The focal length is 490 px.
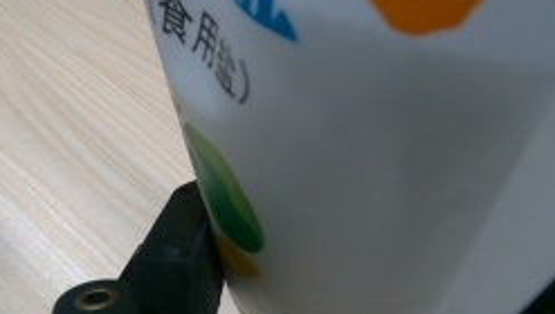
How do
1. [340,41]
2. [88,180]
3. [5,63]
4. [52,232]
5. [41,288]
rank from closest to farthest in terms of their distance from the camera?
[340,41] → [41,288] → [52,232] → [88,180] → [5,63]

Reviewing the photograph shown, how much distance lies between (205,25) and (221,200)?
26mm

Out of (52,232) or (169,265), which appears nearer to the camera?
(169,265)

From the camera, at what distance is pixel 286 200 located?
0.061 m

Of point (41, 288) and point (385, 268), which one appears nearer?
point (385, 268)

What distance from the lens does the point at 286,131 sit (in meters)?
0.055

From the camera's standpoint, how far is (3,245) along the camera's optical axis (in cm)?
22.9

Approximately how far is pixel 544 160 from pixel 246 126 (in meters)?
0.032

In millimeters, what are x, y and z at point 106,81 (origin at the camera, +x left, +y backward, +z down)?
(116, -338, -51)

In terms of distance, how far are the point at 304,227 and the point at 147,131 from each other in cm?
27.4

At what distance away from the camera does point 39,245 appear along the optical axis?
236 mm

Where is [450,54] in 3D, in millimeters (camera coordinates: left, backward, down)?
(-15, -41, -9)

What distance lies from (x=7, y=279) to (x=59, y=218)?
0.041 metres

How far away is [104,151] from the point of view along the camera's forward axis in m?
0.294

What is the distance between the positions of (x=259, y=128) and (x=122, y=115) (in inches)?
11.15

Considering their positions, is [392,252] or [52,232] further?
[52,232]

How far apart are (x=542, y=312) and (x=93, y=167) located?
0.845ft

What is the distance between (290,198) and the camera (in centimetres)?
6.0

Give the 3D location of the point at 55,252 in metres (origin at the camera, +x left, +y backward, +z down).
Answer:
(0.108, -0.236, 0.047)

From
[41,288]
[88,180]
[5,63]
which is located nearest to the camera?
[41,288]

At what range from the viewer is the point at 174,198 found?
0.302 feet

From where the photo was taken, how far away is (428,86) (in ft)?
0.143

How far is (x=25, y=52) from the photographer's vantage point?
1.073 feet
